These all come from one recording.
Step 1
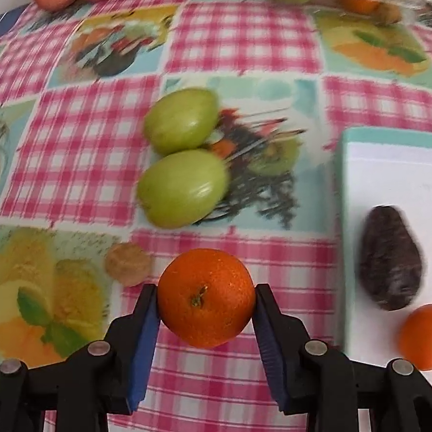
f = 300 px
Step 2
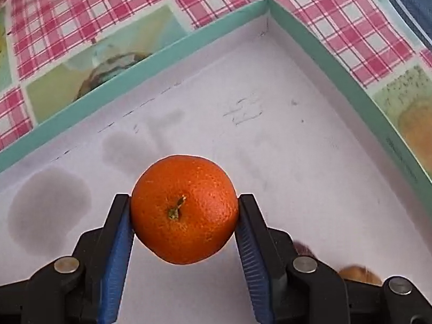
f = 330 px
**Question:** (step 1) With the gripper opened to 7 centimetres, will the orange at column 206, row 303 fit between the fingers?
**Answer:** yes

